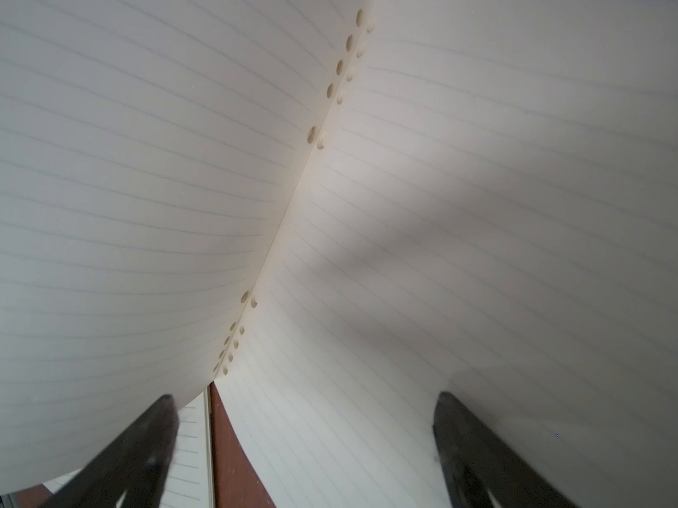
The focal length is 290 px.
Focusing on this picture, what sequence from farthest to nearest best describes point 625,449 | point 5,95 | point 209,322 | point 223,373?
point 223,373, point 209,322, point 625,449, point 5,95

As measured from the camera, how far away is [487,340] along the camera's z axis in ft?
0.32

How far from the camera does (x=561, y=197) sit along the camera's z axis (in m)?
0.09

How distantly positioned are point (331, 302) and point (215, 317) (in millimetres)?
61

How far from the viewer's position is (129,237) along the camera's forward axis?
8.9 centimetres

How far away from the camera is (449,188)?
0.328 feet

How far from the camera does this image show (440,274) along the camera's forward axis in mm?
104

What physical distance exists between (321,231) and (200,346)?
0.09m

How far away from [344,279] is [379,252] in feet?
0.06

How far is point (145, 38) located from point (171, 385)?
0.14 metres

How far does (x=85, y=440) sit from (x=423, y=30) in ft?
0.68

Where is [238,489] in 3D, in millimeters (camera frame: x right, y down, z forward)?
(-56, 122, 154)

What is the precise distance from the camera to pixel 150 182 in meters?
0.09

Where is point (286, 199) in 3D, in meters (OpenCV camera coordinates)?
(-0.026, -0.024, 0.132)

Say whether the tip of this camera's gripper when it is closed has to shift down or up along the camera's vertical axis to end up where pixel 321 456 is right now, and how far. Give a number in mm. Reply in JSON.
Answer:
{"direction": "down", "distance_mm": 34}

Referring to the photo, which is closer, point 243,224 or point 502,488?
point 502,488

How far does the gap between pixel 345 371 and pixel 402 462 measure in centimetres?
3.5

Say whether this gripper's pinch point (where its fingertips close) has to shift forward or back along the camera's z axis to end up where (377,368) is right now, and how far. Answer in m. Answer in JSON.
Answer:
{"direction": "forward", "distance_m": 0.021}

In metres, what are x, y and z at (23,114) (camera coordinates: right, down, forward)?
(-0.079, -0.033, 0.062)

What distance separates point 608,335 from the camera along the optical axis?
8.4 centimetres

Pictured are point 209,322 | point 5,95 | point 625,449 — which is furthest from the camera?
point 209,322

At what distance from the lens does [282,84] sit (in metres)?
0.10

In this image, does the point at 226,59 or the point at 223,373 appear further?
the point at 223,373

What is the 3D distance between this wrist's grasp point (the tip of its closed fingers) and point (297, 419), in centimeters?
4.8

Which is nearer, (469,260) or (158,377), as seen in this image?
(469,260)

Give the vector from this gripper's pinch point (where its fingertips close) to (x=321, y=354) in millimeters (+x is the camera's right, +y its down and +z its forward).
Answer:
(2, -7, 34)

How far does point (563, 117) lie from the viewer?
0.09 m
